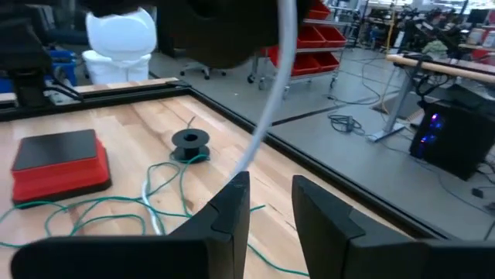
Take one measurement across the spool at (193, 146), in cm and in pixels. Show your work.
Real size ≈ 5.1 cm
Endpoints: (175, 146), (205, 146)
Size in the image = 205 - 175 = 30 px
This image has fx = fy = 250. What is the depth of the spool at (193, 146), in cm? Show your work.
Depth = focal length * real size / size in the image = 250 * 5.1 / 30 = 42.5 cm
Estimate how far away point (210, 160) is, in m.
0.463
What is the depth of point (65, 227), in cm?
30.2
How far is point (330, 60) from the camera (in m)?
3.538
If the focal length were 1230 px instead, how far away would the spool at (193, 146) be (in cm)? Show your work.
Depth = focal length * real size / size in the image = 1230 * 5.1 / 30 = 209.1 cm
